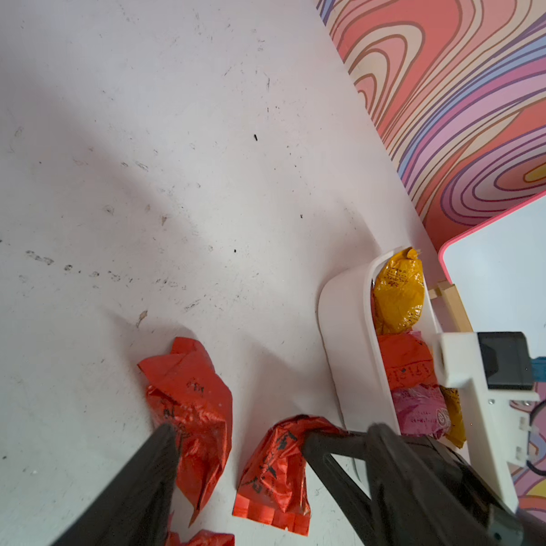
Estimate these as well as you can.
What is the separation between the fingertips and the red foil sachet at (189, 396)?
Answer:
The fingertips are 7.7 cm from the red foil sachet at (189, 396).
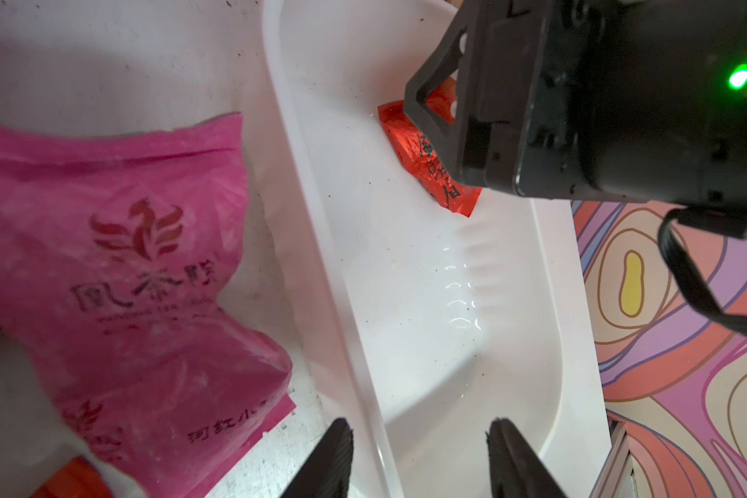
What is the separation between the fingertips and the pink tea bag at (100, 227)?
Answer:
The fingertips are 11.6 cm from the pink tea bag at (100, 227).
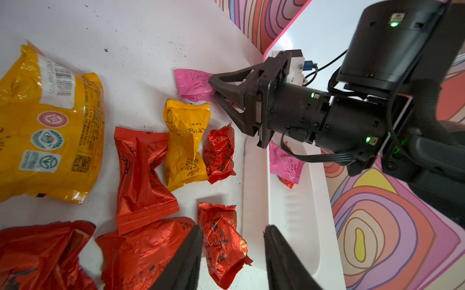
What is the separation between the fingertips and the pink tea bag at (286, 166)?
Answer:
The fingertips are 25.4 cm from the pink tea bag at (286, 166).
